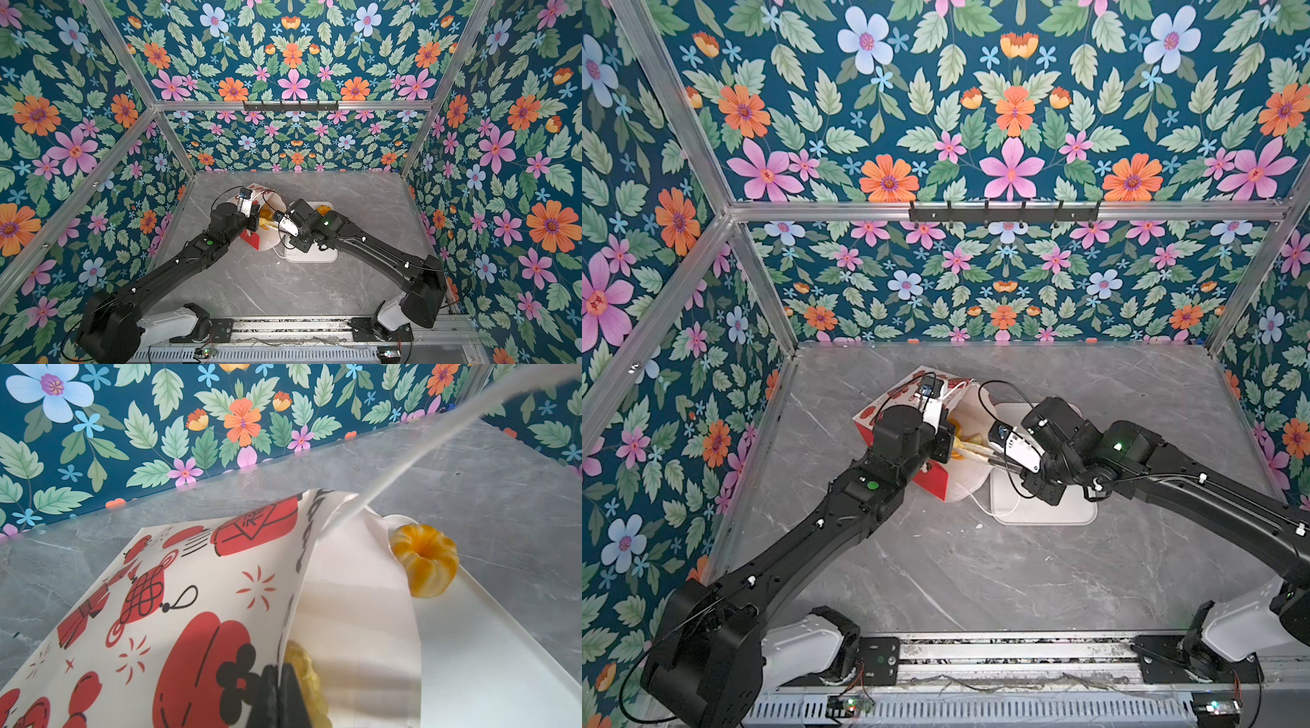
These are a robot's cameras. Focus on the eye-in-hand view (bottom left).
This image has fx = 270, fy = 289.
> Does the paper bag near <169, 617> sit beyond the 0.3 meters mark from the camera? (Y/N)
N.
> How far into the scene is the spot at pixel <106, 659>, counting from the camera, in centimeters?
It's roughly 15 centimeters from the lens.
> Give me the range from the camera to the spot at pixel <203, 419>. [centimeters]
Roughly 44 centimeters.
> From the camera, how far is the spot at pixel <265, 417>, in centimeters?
49 centimeters.
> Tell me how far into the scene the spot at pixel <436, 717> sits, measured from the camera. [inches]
It's 11 inches away.
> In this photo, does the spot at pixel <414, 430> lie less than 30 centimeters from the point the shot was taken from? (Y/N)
N.
